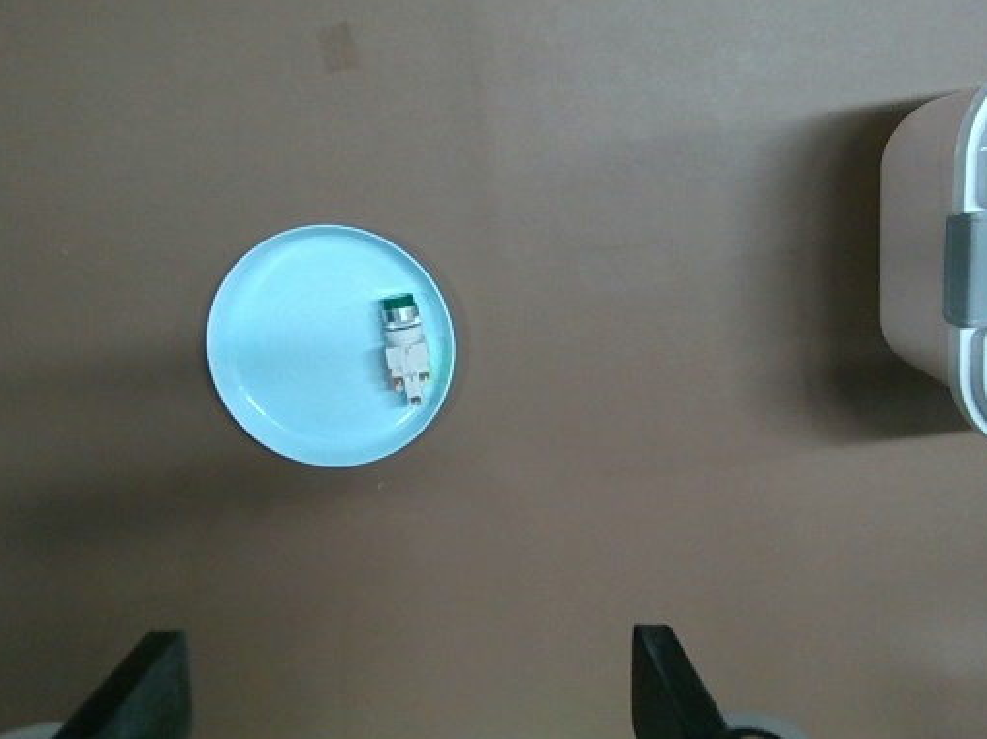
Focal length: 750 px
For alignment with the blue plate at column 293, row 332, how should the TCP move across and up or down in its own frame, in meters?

0.118 left, 0.048 up

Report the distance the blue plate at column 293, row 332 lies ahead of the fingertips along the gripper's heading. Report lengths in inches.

16.2

